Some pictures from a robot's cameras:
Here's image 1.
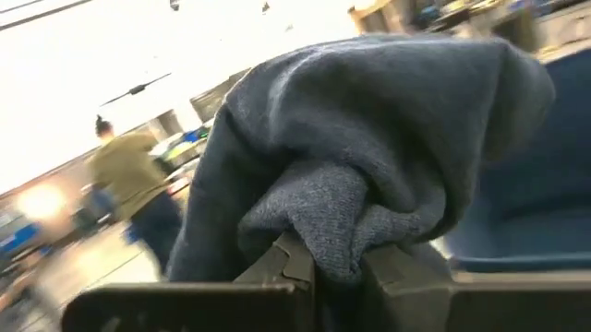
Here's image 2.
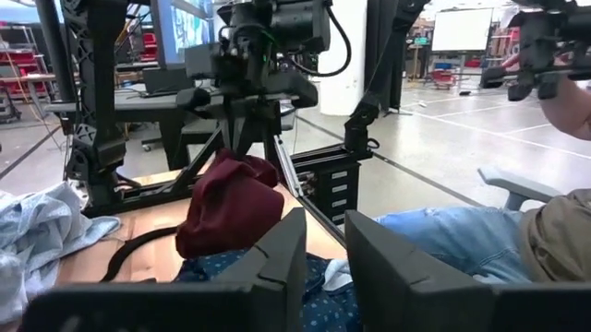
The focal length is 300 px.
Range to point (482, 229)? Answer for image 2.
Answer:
0.721 metres
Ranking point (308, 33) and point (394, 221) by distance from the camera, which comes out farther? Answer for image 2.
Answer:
Point (394, 221)
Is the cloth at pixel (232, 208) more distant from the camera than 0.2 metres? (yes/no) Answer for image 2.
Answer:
Yes
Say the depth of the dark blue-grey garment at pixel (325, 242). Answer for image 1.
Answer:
0.072 metres
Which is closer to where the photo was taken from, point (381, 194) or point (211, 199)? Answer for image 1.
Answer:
Point (381, 194)
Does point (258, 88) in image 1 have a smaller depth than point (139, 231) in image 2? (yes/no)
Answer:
Yes
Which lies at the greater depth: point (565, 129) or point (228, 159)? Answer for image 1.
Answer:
Point (565, 129)
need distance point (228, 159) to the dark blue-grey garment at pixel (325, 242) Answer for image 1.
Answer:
0.052 metres
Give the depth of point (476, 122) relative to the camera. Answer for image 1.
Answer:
0.092 metres
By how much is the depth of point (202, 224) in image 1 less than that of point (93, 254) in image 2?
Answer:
0.360 metres
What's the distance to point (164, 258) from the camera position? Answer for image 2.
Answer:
0.462 metres
